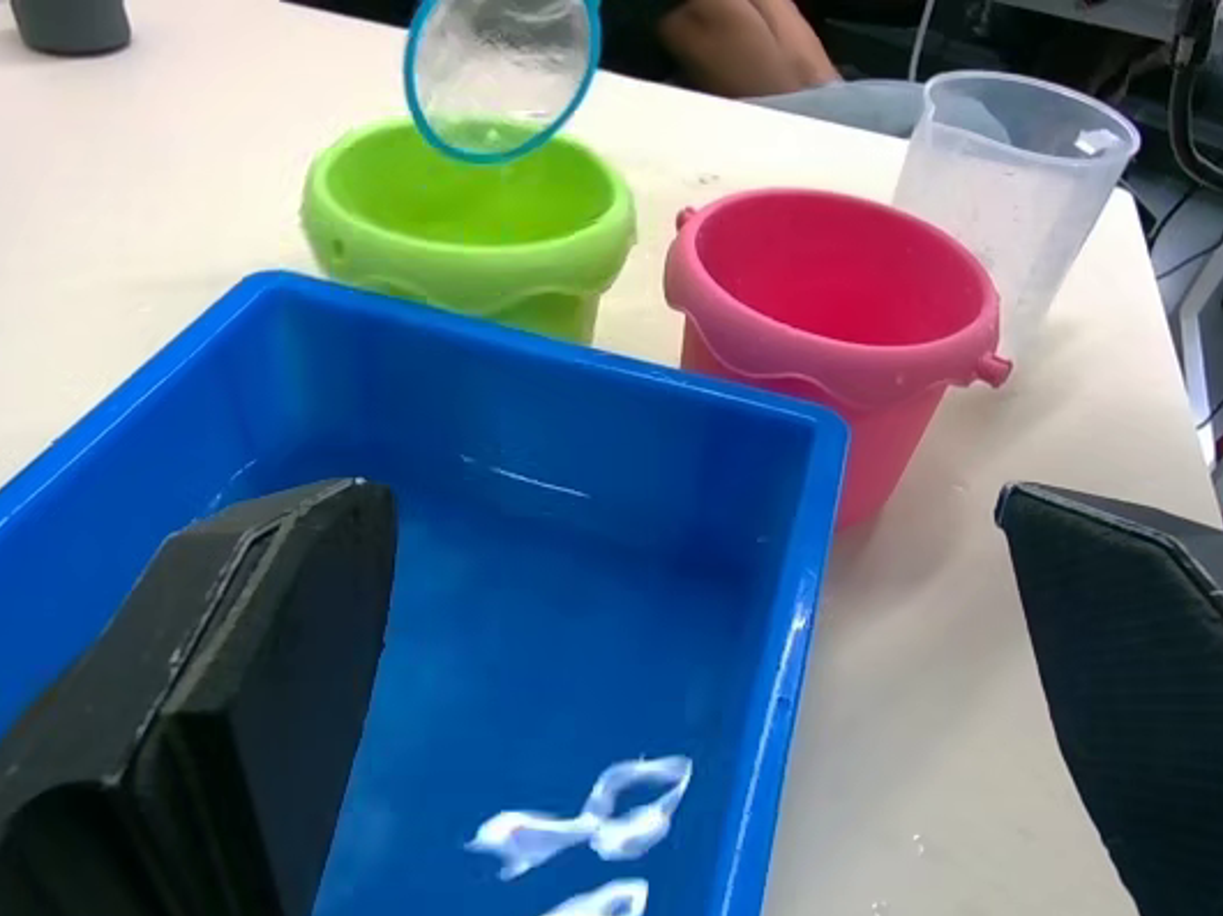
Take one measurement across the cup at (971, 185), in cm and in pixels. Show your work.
Real size: about 9.0 cm
Opposite edges: (907, 151), (1081, 245)
Size in the image = sqrt((1081 - 907)^2 + (245 - 151)^2) = 198 px
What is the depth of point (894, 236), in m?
0.347
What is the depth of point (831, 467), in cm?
26.4
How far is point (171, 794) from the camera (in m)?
0.059
